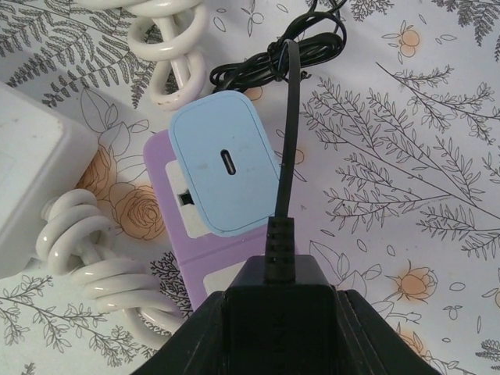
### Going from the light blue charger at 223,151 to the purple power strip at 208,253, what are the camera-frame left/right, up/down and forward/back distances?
Left 12mm, down 37mm and forward 37mm

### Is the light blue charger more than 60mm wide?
No

